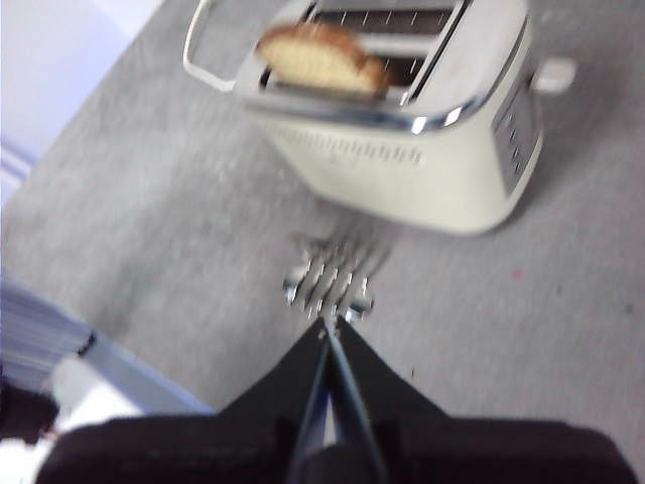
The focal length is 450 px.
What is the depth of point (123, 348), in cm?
58.8
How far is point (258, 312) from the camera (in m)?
0.53
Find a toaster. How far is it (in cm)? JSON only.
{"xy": [439, 153], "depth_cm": 33.8}
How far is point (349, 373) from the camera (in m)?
0.10
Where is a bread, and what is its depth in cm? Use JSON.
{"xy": [320, 55], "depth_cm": 34.4}
